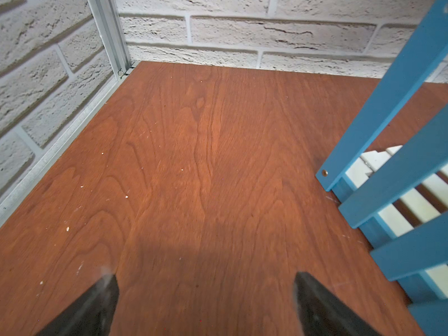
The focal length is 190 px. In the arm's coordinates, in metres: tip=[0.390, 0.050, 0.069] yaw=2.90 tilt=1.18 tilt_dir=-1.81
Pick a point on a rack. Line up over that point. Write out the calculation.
Rack: at (408, 174)
Where the gripper would land: (208, 302)
Offset right in the image ≈ 0.130 m
Offset up in the image ≈ 0.056 m
Image right, in the arm's axes = (cos(yaw), sin(yaw)) = (cos(2.90), sin(2.90)) = (-0.971, 0.239)
Image up, in the arm's axes = (-sin(yaw), cos(yaw)) = (-0.239, -0.971)
Move = offset right × image right + offset up × image up = 0.130 × (-0.971, 0.239) + 0.056 × (-0.239, -0.971) = (-0.140, -0.023) m
Goal = tip + move = (0.390, 0.050) + (-0.140, -0.023) = (0.250, 0.027) m
Length of the move = √((-0.140)² + (-0.023)²) = 0.142 m
Lined up to begin with (within 0.02 m)? 0.142 ≥ 0.02, so no
